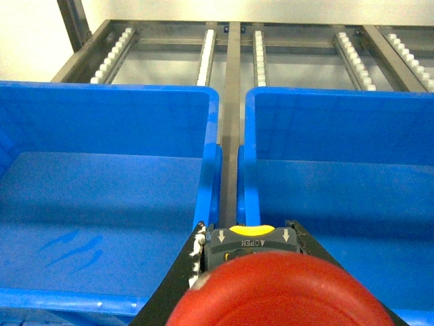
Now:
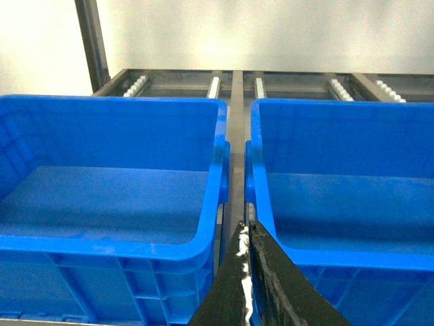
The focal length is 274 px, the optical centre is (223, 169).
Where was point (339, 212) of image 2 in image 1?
[334, 205]
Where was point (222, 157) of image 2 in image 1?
[212, 174]
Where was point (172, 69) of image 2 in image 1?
[161, 20]
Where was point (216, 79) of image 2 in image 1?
[211, 32]
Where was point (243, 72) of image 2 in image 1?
[241, 23]
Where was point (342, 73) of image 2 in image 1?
[351, 25]
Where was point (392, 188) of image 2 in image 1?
[391, 177]
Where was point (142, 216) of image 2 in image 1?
[134, 211]
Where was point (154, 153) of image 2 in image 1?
[143, 141]
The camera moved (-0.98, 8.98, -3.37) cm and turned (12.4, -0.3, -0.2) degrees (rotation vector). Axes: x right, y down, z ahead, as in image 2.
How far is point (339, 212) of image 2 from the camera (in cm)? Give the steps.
Same point in image 1: (334, 205)
Lens distortion: small
With the camera's turn undone = (334, 205) rotated by (-12.4, 0.3, 0.2) degrees = (342, 269)
Disparity in y = 269 − 212 = 57 px
Pixels from centre = 269 − 169 = 100 px
Depth = (focal length × move down − pixels from centre × move ahead) / disparity = (274 × 8.98 − 100 × (-3.37)) / 57 = (2460.52 − (-337)) / 57 = 2797.52 / 57 = 49.1 cm
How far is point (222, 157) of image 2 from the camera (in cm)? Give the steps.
Same point in image 1: (212, 174)
Lens distortion: small
With the camera's turn undone = (212, 174) rotated by (-12.4, 0.3, 0.2) degrees = (213, 234)
Disparity in y = 234 − 157 = 77 px
Pixels from centre = 234 − 169 = 65 px
Depth = (focal length × move down − pixels from centre × move ahead) / disparity = (274 × 8.98 − 65 × (-3.37)) / 77 = (2460.52 − (-219.05)) / 77 = 2679.57 / 77 = 34.8 cm
